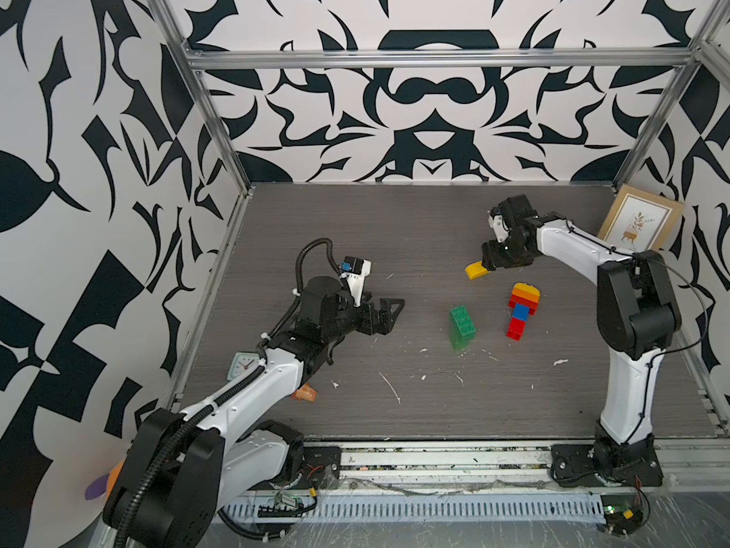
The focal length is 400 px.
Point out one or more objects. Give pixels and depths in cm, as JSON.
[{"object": "red square lego brick", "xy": [515, 330], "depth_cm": 90.6}, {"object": "blue square lego brick", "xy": [518, 313], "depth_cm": 96.3}, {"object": "small colourful toy figure", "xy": [305, 392], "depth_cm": 82.3}]
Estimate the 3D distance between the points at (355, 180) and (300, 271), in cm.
66.7
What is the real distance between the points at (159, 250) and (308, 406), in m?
0.474
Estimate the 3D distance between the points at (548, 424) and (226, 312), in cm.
76.8
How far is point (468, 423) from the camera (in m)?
0.811
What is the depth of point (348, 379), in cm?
86.1
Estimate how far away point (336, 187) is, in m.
1.229
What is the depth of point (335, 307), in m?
0.680
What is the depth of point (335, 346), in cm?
77.0
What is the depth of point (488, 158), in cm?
121.3
